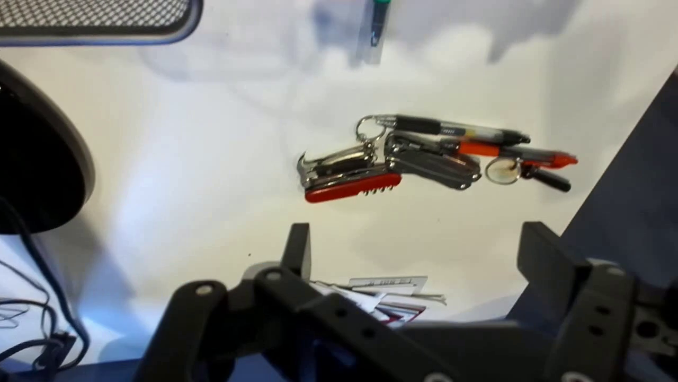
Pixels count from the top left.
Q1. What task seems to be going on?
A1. Picking up or sorting tabletop items

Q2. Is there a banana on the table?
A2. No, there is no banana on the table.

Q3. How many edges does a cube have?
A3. A cube has twelve edges.

Q4. Which is further into the scene, the gray pen holder at [177, 36] or the green marker at [378, 24]? Format: JSON
A4. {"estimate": "green marker"}

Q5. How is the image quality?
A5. The image is somewhat soft and grainy, with bright glare on the white surface.

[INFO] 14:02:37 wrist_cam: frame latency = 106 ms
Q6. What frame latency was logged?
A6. 106 ms

Q7. Give me the depth of point [279, 255]. Use centimeters. No need to be exact. Format: JSON
A7. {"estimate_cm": 44}

